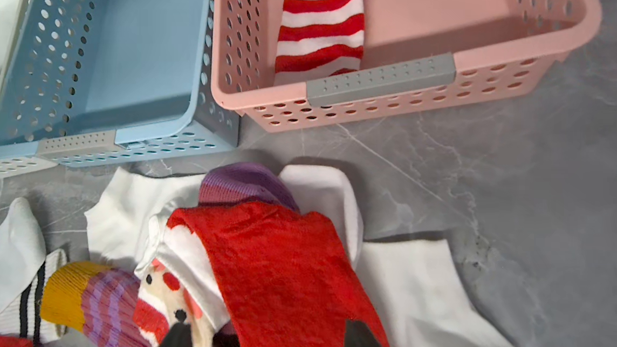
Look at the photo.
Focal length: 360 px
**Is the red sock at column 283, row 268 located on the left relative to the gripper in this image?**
Nope

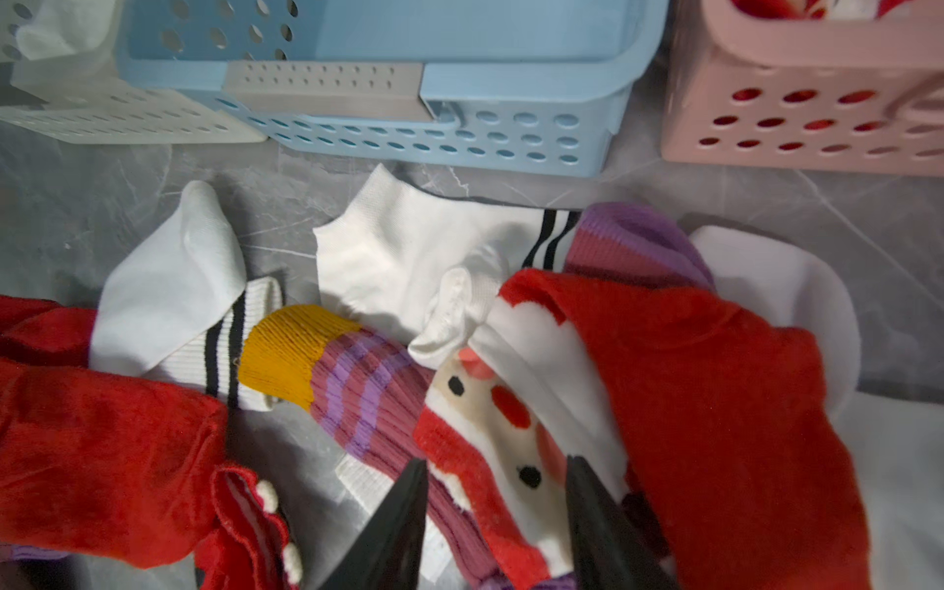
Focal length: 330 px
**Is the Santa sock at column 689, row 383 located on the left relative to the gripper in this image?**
Nope

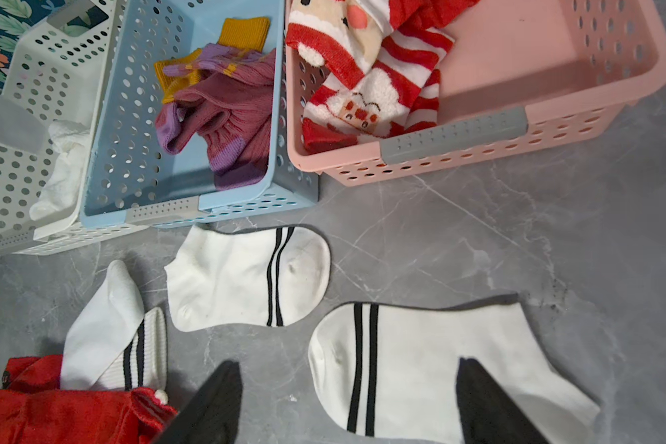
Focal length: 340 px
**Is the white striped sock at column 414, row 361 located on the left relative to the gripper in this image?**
Nope

